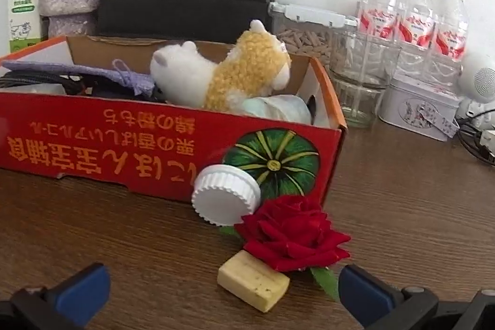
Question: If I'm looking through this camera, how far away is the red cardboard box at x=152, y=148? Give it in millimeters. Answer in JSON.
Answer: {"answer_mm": 218}

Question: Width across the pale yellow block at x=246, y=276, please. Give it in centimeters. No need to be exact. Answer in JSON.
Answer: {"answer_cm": 2}

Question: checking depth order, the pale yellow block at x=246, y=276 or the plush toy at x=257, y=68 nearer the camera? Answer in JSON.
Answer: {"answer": "pale yellow block"}

